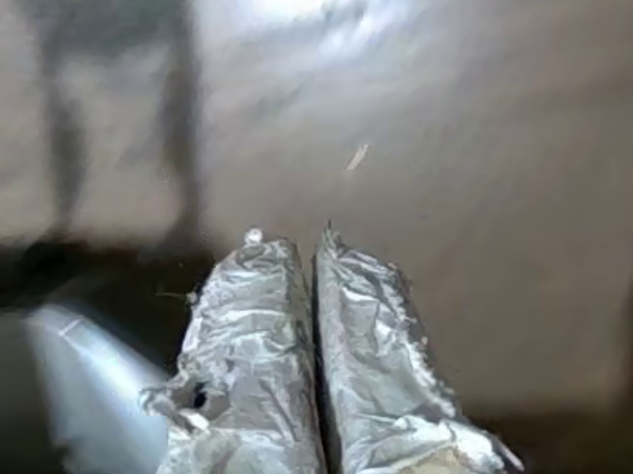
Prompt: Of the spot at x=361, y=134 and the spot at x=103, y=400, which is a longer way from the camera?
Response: the spot at x=361, y=134

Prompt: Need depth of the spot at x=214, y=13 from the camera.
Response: about 69.5cm

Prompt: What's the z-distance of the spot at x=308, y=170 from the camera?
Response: about 70.3cm

